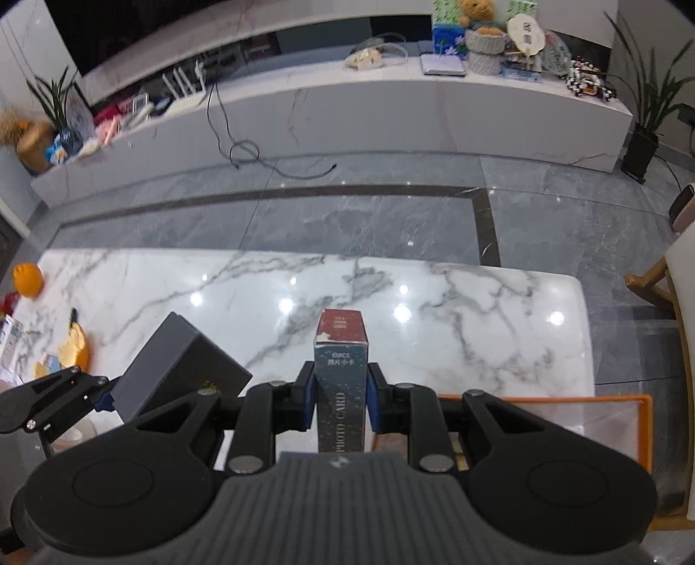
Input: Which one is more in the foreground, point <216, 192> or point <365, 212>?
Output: point <365, 212>
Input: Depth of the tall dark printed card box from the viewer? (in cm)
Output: around 11.3 cm
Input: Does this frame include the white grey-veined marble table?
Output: yes
